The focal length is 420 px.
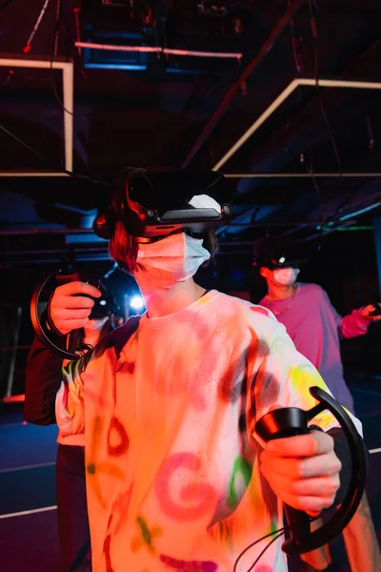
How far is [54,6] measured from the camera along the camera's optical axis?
111 inches

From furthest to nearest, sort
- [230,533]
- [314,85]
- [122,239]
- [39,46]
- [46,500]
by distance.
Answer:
[46,500] > [39,46] > [314,85] > [122,239] > [230,533]

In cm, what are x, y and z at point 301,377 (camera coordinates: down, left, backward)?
(19, -23, -87)

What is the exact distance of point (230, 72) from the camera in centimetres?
350

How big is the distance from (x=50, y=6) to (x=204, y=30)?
1069 mm

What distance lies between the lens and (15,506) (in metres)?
3.77

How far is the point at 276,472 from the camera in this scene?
2.06 feet

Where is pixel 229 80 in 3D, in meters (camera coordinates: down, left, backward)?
(-1.78, -0.33, -3.64)

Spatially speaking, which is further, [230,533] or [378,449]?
[378,449]

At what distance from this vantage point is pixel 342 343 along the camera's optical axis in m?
11.2

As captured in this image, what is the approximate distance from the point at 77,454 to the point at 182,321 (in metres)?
1.82

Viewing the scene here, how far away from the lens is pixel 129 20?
2.53 m

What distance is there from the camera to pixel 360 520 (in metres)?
2.17

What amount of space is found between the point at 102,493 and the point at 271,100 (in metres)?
2.30

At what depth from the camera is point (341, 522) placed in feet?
2.01

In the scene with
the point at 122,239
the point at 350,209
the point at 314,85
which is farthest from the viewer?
the point at 350,209

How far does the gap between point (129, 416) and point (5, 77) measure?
363cm

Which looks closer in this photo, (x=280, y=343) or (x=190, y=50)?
(x=280, y=343)

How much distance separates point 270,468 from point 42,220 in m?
6.72

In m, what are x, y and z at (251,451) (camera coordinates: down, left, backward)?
(0.37, -0.14, -0.94)

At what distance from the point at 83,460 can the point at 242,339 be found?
192 cm

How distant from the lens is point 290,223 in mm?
6520
